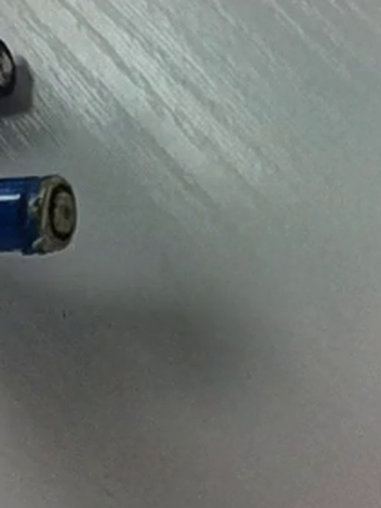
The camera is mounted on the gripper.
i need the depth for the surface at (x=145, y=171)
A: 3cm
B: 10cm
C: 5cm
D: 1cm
B

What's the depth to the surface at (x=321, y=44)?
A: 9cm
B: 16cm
A

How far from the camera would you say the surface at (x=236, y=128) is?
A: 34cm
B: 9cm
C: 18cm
B

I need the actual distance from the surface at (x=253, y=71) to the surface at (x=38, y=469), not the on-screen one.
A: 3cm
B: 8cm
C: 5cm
B

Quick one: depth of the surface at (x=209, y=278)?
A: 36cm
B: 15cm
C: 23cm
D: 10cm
D

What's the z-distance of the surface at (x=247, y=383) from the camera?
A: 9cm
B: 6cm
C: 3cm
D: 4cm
A

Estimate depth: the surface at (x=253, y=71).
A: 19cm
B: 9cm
B

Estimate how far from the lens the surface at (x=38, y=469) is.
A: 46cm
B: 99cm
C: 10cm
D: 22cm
C

